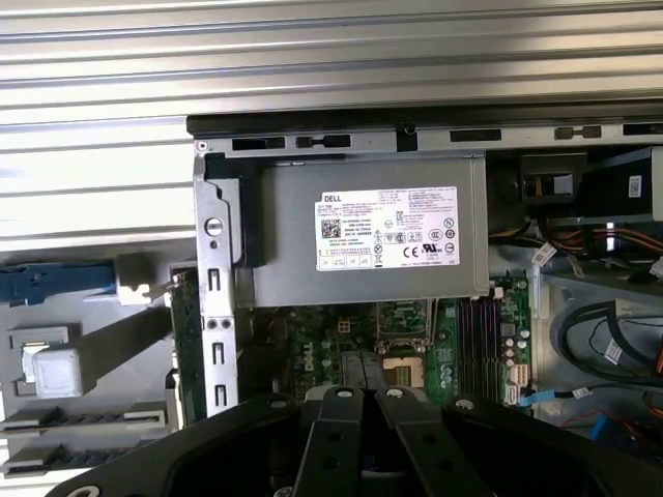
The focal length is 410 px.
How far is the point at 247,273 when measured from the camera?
22.1 cm

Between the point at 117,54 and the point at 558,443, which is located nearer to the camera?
the point at 558,443

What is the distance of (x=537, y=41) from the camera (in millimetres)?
369

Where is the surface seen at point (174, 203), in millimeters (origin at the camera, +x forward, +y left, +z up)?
(375, 145, 46)

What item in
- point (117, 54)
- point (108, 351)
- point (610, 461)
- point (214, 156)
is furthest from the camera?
point (117, 54)

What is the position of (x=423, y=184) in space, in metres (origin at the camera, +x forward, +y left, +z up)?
(0.223, -0.049, 0.037)

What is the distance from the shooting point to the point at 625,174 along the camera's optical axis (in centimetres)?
24.3

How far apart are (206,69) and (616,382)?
1.566 feet

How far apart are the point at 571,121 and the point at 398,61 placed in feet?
0.658

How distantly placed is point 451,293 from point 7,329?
0.393 m

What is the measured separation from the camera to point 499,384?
36.7cm

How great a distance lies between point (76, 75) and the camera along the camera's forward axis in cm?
37.0

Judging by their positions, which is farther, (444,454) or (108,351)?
(108,351)

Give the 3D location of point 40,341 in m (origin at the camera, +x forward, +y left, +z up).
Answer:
(0.364, 0.262, -0.079)

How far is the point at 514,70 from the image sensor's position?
37.0 centimetres

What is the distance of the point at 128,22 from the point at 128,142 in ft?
0.355

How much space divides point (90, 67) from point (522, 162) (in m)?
0.376

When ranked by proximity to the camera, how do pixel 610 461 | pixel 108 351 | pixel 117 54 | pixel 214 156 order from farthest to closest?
pixel 117 54 > pixel 108 351 > pixel 214 156 > pixel 610 461

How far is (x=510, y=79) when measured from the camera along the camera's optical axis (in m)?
0.370

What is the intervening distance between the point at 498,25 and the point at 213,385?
0.382 m

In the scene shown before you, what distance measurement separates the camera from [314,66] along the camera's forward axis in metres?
0.370

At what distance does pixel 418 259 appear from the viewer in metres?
0.224

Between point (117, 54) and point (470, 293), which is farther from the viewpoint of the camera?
point (117, 54)
